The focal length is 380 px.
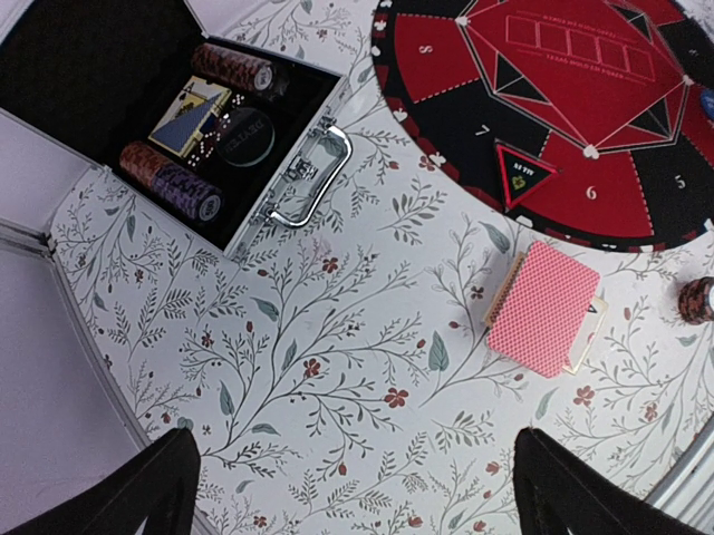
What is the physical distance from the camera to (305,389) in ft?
1.027

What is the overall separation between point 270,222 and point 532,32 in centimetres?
35.4

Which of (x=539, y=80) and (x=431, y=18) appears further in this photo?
(x=431, y=18)

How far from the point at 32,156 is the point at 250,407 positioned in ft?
1.353

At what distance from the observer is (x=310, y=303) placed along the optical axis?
1.073 feet

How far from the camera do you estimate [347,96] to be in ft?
1.181

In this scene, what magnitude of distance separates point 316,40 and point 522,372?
1.327ft

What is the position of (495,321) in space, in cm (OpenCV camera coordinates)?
(10.5, 4.4, 26.5)

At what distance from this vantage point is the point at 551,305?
257 mm

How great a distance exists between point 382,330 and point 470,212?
0.127 m

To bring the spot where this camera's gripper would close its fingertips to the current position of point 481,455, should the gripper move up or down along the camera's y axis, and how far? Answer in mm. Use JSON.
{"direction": "down", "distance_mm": 108}

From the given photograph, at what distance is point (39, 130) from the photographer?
25.3 cm

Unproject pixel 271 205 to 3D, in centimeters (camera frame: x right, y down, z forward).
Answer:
(-7.3, -5.0, 33.1)

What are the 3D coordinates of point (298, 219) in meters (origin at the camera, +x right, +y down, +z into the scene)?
(-0.051, -0.040, 0.344)

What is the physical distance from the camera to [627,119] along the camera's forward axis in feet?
0.995

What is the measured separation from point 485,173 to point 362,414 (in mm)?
235

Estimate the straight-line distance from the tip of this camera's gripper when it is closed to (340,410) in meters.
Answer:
0.223

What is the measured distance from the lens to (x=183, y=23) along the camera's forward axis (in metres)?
0.339

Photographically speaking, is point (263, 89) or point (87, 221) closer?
point (263, 89)

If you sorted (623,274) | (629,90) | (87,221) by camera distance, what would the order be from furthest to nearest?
(87,221), (629,90), (623,274)

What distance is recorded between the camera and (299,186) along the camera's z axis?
35.0 cm

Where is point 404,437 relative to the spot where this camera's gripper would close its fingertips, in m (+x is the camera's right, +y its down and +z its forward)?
(0.041, 0.093, 0.197)

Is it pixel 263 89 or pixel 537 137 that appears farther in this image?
pixel 263 89

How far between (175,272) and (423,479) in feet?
0.998

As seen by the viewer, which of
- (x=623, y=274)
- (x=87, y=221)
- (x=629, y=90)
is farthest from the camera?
(x=87, y=221)

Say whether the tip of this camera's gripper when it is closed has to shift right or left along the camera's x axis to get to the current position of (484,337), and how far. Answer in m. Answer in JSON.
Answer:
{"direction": "right", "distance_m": 0.107}

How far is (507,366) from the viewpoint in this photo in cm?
28.7
